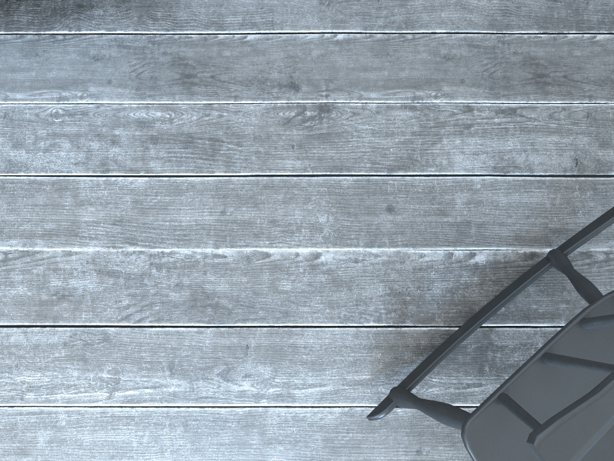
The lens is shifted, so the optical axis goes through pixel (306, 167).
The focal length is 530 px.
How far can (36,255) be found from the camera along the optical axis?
3.99 ft

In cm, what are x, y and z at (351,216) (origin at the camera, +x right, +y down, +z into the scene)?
(10, 11, 122)

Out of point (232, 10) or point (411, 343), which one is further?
point (232, 10)

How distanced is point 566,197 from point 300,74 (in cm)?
69

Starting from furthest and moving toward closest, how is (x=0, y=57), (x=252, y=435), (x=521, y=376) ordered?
1. (x=0, y=57)
2. (x=252, y=435)
3. (x=521, y=376)

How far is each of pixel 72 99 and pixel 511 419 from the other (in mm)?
1122

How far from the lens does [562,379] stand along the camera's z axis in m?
0.83

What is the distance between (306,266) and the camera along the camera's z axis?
47.7 inches

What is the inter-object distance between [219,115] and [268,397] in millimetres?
652

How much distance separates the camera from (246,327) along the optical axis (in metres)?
1.20

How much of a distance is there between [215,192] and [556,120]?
2.70 feet

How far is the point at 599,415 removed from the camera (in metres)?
0.58

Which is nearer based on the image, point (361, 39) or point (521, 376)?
point (521, 376)

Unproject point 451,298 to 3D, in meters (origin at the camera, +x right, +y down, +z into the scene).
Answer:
(0.33, 0.30, 1.20)

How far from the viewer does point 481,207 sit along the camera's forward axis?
123 cm

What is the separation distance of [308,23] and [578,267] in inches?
33.5

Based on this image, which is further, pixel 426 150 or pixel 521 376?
pixel 426 150

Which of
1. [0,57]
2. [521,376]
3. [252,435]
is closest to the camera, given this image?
[521,376]

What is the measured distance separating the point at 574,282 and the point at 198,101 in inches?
35.4

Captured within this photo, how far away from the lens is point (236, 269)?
121cm

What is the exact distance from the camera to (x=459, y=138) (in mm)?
1247

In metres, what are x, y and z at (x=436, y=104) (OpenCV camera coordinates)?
(0.31, -0.15, 1.26)

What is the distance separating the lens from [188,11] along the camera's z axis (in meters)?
1.28
